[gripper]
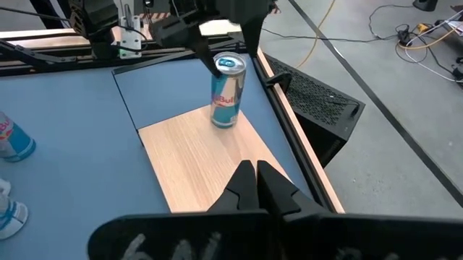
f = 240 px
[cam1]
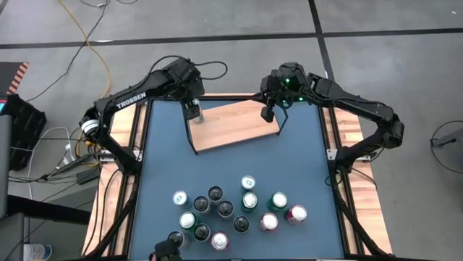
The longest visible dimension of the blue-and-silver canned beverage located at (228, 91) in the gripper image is 0.130 metres.
